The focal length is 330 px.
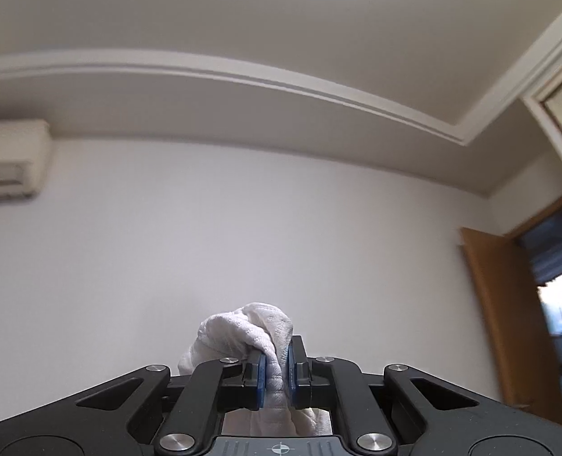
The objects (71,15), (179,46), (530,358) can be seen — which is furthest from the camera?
(530,358)

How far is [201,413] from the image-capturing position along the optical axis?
0.208ft

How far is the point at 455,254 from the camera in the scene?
6.095 feet

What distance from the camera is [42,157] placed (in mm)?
1135

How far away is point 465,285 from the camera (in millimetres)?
1754

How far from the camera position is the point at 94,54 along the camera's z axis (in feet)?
3.66

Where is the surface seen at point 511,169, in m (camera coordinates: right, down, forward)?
(1.799, -0.508, 2.176)

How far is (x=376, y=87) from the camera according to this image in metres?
1.63

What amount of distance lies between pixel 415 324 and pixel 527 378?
3.155 feet

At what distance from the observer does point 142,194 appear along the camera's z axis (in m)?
1.30

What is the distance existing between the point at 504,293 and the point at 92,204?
7.503 ft

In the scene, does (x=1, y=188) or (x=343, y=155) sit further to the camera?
(x=343, y=155)

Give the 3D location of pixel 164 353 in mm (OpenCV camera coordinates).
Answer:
(-383, 404, 1001)

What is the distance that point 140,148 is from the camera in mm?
1415

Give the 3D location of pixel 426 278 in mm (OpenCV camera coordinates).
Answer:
(768, 252, 1646)

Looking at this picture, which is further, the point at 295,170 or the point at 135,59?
the point at 295,170

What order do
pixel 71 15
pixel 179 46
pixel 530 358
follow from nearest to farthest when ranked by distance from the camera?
1. pixel 71 15
2. pixel 179 46
3. pixel 530 358

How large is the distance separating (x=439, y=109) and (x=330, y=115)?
77.7 centimetres

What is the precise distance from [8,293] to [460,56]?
2.31 meters

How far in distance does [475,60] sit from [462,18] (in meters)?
0.32

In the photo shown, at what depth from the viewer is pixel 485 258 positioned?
1859mm

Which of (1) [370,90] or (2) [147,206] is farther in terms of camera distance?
(1) [370,90]

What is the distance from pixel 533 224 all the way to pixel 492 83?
1.01 meters
